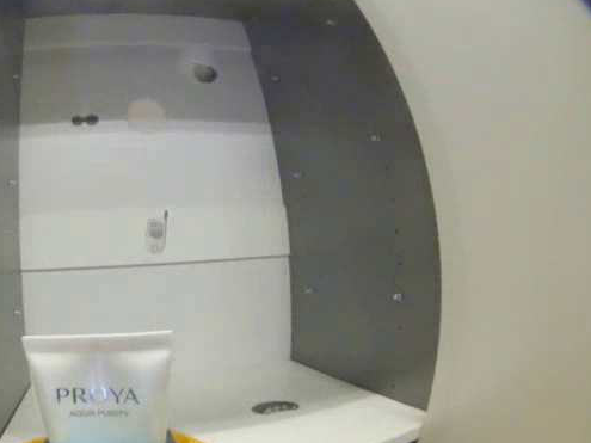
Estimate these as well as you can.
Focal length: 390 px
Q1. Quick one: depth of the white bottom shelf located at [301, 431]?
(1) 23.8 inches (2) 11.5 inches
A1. 2

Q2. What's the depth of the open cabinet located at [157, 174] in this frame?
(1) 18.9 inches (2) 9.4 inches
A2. 1

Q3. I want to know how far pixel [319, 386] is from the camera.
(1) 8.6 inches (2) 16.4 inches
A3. 2

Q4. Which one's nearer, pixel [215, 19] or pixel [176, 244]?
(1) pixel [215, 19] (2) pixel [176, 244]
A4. 2

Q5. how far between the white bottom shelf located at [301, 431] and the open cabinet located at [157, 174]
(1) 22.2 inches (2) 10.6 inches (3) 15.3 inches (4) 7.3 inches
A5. 3

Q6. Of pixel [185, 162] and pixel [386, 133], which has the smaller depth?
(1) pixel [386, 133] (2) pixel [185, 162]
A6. 1

